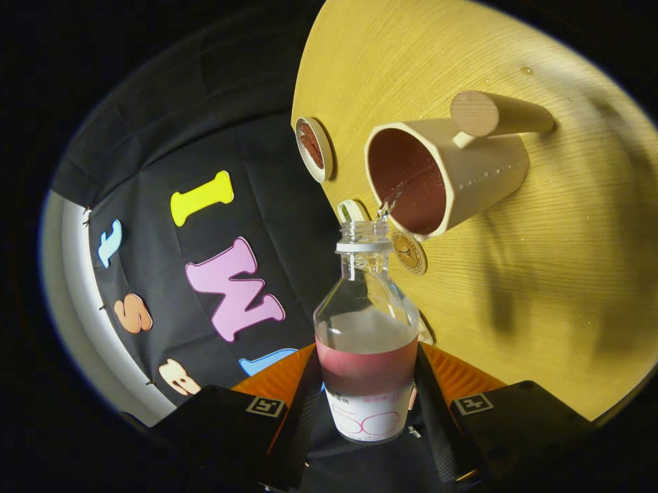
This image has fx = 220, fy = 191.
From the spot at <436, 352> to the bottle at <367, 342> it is 2.1 inches.
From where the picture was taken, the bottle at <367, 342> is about 3.8 inches away.
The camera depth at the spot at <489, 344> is 10.3 inches.
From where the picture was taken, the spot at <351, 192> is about 20.8 inches away.
